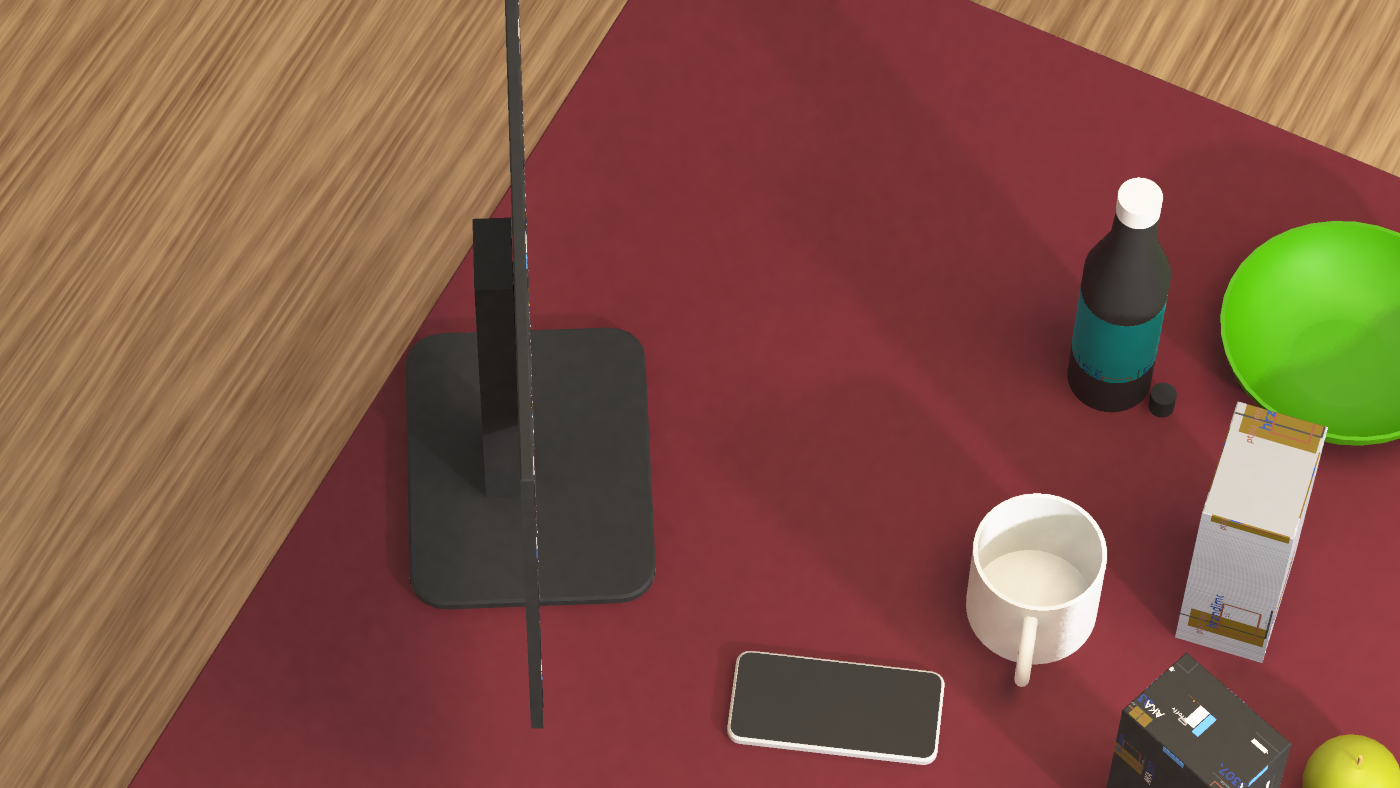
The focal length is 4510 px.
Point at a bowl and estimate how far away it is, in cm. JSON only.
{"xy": [1321, 328], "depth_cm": 322.8}
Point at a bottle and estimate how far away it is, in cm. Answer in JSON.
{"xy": [1121, 305], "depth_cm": 307.5}
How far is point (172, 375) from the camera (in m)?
4.046
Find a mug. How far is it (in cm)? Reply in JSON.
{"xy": [1035, 580], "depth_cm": 311.9}
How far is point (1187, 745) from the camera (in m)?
2.872
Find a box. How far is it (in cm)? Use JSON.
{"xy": [1250, 531], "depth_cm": 295.2}
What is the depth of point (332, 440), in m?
4.013
